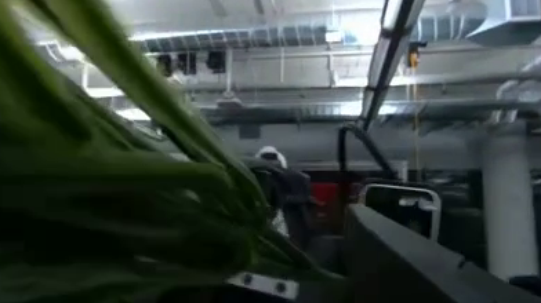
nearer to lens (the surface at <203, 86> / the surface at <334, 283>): surface at <334, 283>
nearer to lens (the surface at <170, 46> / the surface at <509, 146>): surface at <170, 46>
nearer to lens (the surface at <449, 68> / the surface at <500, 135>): surface at <449, 68>
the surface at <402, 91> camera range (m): 4.58
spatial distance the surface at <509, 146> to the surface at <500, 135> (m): 0.15
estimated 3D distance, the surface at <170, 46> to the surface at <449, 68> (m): 2.58
